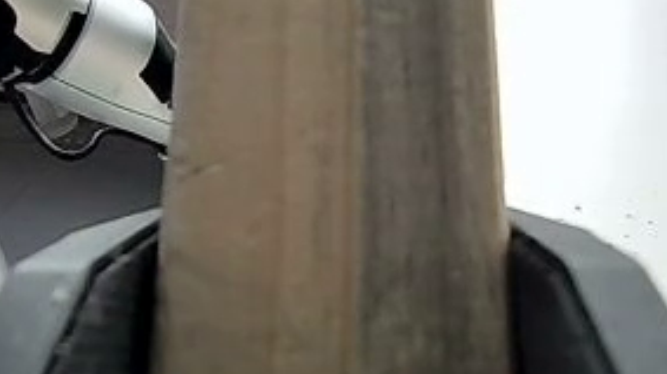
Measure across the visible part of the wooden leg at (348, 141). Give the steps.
Actual size ≈ 4.1 cm
Edge pixels: (173, 141), (496, 141)
Apparent size = 496 − 173 = 323 px
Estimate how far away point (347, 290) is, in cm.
8.4
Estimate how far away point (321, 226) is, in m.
0.086
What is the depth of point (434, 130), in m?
0.090
